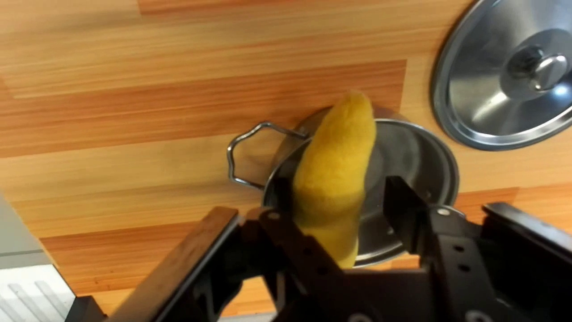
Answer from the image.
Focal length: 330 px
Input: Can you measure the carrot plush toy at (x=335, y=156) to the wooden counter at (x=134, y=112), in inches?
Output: Approx. 4.0 inches.
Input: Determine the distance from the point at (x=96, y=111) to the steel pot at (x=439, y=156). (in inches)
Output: Approx. 6.9 inches.
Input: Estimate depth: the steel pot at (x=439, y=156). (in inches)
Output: Approx. 6.9 inches.
